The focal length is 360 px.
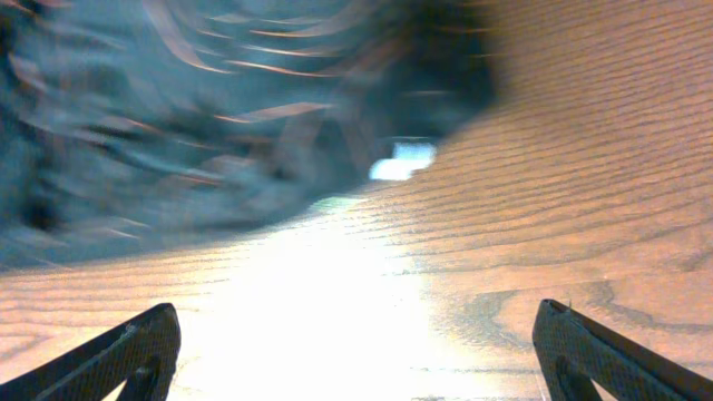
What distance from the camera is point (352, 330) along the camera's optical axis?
25.0 centimetres

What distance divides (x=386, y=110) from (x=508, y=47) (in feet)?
0.271

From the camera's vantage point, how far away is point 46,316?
0.282m

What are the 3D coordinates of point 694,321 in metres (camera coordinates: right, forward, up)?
(0.210, 0.220, -0.075)

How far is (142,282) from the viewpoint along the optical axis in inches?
10.54

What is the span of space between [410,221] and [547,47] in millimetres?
134

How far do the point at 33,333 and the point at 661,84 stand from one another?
0.474 metres

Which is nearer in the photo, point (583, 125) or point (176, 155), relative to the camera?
point (583, 125)

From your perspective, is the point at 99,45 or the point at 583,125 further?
the point at 99,45

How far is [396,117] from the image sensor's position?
0.231 metres

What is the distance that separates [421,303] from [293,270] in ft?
0.295

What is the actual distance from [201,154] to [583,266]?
262 millimetres

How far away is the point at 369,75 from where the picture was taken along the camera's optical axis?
9.06 inches

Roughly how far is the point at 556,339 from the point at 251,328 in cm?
22.3

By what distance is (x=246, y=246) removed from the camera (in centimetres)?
25.4

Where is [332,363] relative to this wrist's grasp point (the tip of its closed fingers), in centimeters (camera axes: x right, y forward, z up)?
(-1.4, 16.0, -8.2)

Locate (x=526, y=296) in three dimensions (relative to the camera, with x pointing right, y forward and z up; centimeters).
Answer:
(11.2, 23.2, -6.3)

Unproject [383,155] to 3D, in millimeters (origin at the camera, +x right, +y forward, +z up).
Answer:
(20, 235, 28)

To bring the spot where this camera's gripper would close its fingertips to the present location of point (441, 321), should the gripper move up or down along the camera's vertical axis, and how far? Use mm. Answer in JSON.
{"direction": "down", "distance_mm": 47}

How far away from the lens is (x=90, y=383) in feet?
0.216

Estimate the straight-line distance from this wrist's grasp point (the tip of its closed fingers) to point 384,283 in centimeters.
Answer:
15.2

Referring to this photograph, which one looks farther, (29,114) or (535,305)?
(29,114)

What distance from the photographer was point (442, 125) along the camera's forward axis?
0.228m

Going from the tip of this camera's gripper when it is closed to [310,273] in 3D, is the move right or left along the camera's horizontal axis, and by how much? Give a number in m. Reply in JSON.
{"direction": "left", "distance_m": 0.029}

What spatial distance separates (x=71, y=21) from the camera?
25.2 centimetres
